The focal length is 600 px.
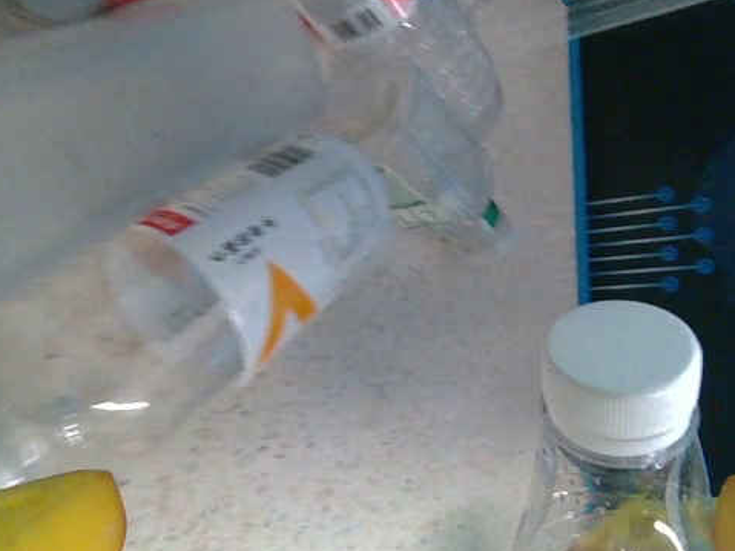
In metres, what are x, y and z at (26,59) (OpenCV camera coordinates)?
(-0.085, -0.054, 0.156)

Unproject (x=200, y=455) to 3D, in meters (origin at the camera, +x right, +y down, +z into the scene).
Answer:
(-0.069, 0.075, 0.251)

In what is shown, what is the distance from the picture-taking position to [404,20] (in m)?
0.302

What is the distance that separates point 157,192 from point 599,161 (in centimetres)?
68.4

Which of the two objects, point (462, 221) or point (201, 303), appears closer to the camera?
point (201, 303)

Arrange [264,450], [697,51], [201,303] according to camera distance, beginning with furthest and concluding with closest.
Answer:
1. [697,51]
2. [264,450]
3. [201,303]

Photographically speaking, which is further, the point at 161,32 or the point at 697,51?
the point at 697,51

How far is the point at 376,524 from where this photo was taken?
0.342m

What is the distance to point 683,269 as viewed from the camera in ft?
2.213

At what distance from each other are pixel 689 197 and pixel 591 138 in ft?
0.487

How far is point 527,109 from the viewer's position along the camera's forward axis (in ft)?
1.934

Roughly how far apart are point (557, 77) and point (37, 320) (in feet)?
2.040

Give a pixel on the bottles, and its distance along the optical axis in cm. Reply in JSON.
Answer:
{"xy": [247, 281], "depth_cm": 19.2}

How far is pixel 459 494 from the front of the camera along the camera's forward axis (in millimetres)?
421

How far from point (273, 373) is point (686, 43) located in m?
0.686

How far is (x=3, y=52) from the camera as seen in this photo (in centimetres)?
15.4

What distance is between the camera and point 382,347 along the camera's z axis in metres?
0.361

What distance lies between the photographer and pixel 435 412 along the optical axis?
0.404m
